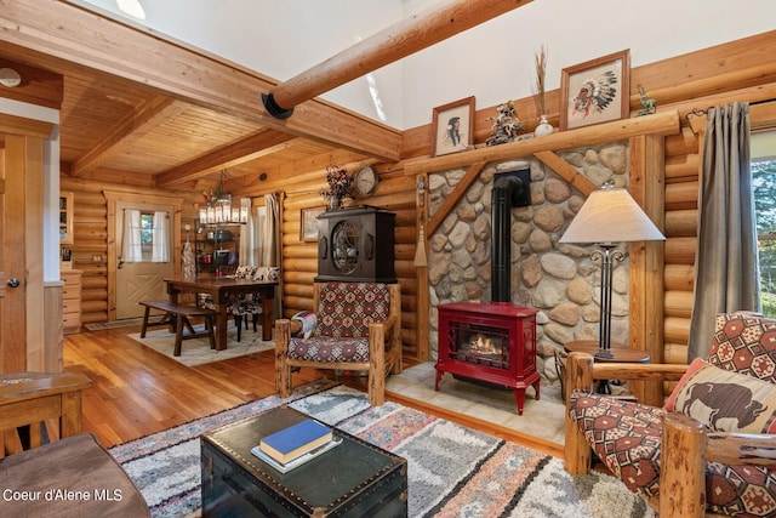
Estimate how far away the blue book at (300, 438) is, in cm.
137.0
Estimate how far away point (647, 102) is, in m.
2.684
